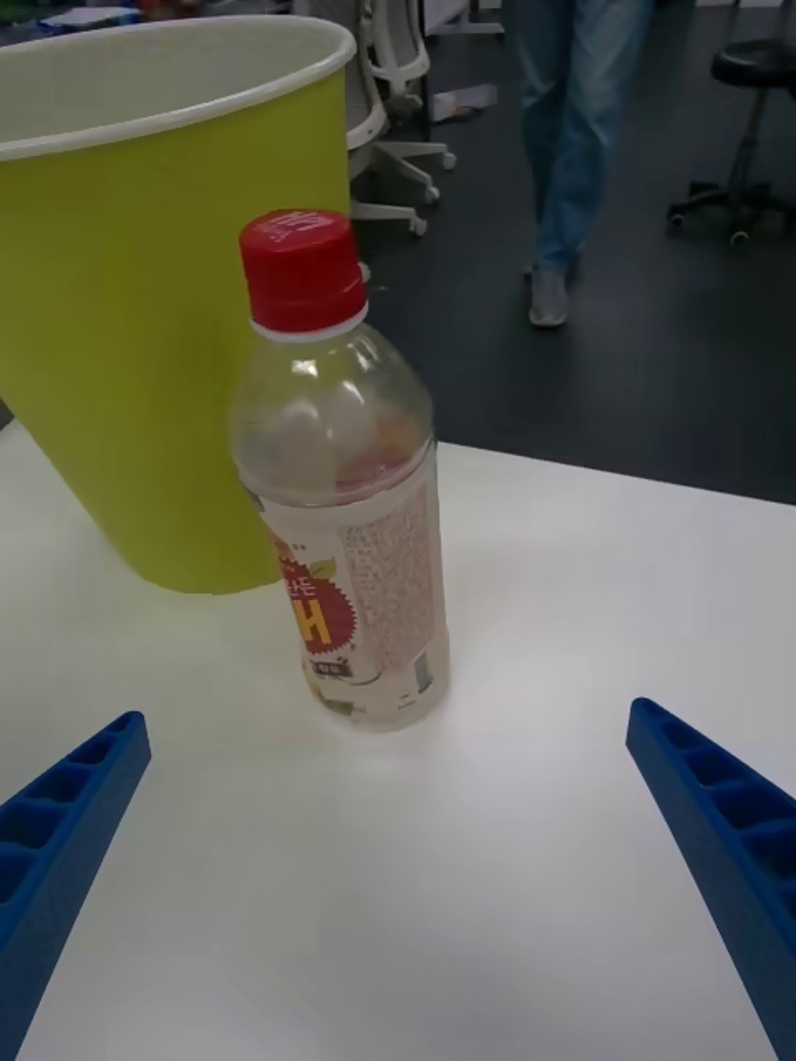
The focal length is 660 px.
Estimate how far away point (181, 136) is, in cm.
19.3
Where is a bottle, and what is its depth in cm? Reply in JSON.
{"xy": [340, 455], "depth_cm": 18.6}
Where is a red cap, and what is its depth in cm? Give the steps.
Pixel: (291, 271)
Opposite edges: (292, 212), (313, 331)
Size in pixels = √((313 − 292)² + (331 − 212)²) = 121 px
Actual size ≈ 3.1 cm
Depth = focal length × actual size / size in pixels = 660 × 3.1 / 121 = 16.9 cm
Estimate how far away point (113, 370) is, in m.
0.246
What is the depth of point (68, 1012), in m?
0.229
